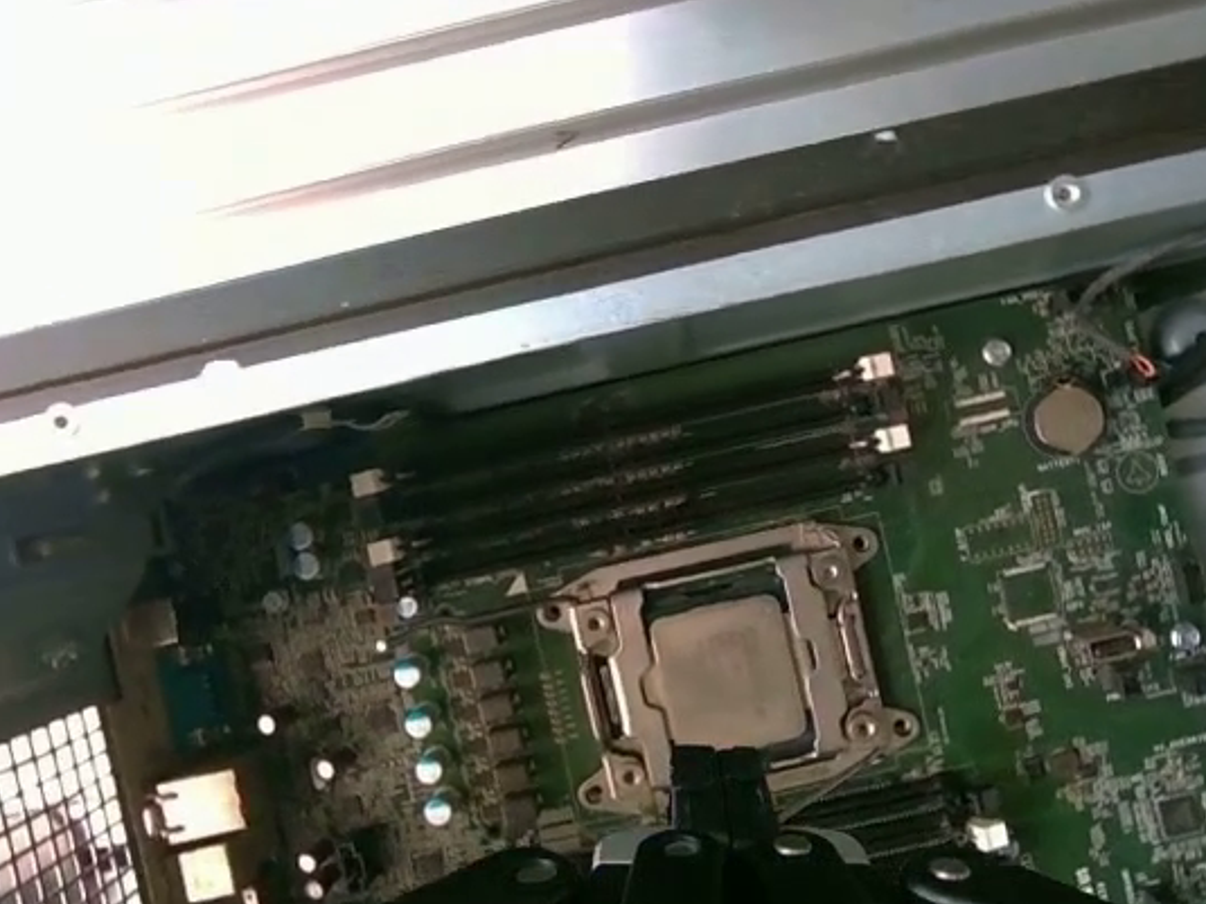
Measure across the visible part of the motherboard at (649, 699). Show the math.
True span ≈ 28.3 cm
Edge pixels: (249, 767), (1202, 606)
Span in the image = √((1202 − 249)² + (767 − 606)²) = 967 px
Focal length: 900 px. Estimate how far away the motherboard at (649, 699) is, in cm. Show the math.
Distance = focal length × true span ÷ span in the image = 900 × 28.3 ÷ 967 = 26.3 cm
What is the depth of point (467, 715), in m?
0.267
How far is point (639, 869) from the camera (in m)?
0.108
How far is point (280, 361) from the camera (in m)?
0.120
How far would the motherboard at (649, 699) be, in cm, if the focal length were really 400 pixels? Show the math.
Distance = focal length × true span ÷ span in the image = 400 × 28.3 ÷ 967 = 11.7 cm
